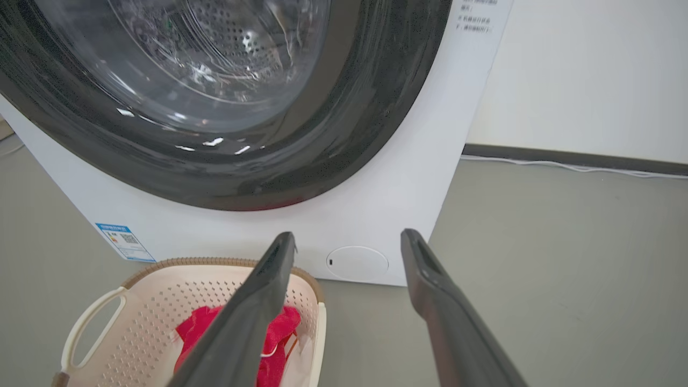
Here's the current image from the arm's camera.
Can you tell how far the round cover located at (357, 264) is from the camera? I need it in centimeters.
50.1 centimeters.
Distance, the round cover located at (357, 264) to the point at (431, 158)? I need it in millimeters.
252 millimeters.
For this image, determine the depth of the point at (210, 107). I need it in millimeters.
320 millimeters.
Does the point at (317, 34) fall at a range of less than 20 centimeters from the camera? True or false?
False.
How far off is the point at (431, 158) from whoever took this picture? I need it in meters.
0.329 meters.
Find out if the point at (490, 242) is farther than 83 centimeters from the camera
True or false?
False.
